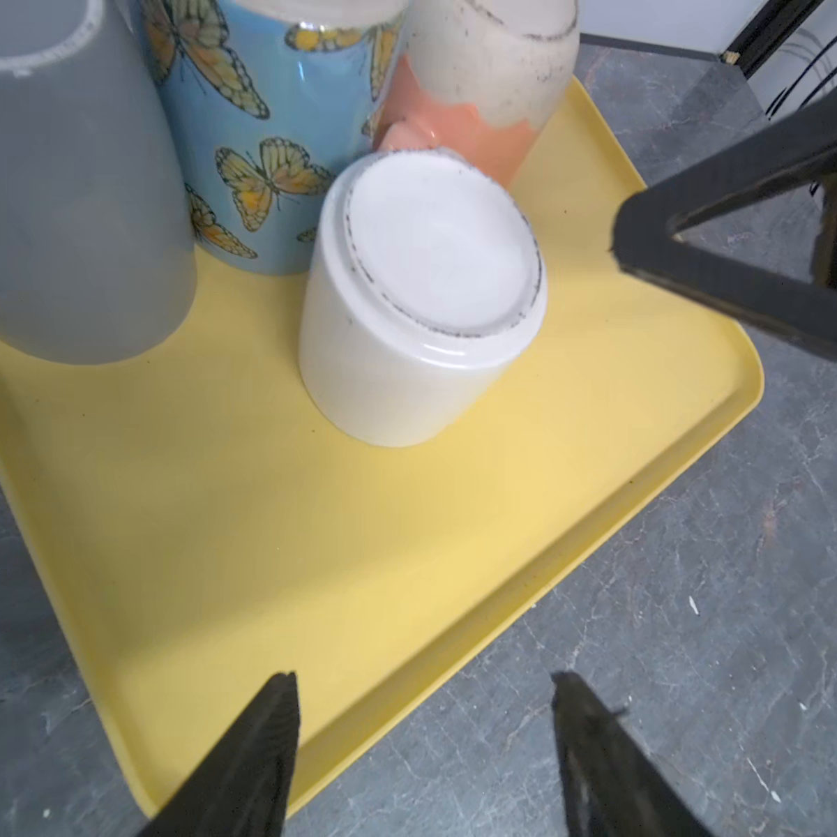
**Question:** If this photo were rotated 180 degrees, would the blue butterfly mug at (261, 123) end up right of centre?
**Answer:** yes

**Question:** If a flashlight at the grey mug at (1, 182) were aimed straight at the blue butterfly mug at (261, 123), which way across the photo would its beam point, right or left?
**Answer:** right

**Question:** Were this image turned on its side clockwise, would the cream-and-orange mug at (478, 79) be shown above or below the grey mug at (1, 182)?
**Answer:** below

**Question:** At a constant speed, which of the cream-and-orange mug at (478, 79) or the grey mug at (1, 182) would the camera reach sooner if heading straight for it?
**Answer:** the grey mug

